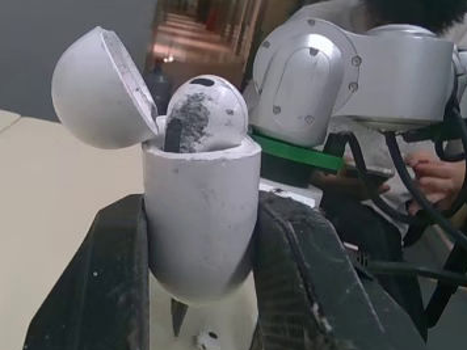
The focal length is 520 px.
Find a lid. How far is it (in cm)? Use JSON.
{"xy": [102, 102], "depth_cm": 8.5}
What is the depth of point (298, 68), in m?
0.281
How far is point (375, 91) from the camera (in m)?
0.280
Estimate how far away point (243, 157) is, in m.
0.082
